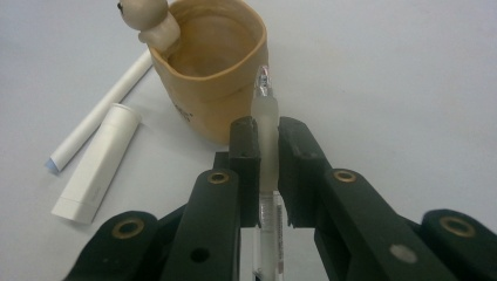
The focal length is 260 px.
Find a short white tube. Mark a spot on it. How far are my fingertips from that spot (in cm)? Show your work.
Where the fingertips would meet: pixel (268, 155), depth ≈ 11.2 cm
Short white tube: pixel (81, 196), depth ≈ 17.2 cm
Forward = object depth − fingertip depth = 17.2 − 11.2 = 6.0 cm
Right of the fingertips ≈ -12.2 cm
Down from the fingertips ≈ 3.1 cm
Distance = √(forward² + right² + down²) = √(6.0² + (-12.2)² + 3.1²) = 13.9 cm
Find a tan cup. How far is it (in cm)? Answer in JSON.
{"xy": [235, 31], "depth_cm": 17.8}
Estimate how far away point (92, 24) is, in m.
0.29
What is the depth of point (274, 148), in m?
0.10
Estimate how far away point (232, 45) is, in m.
0.19
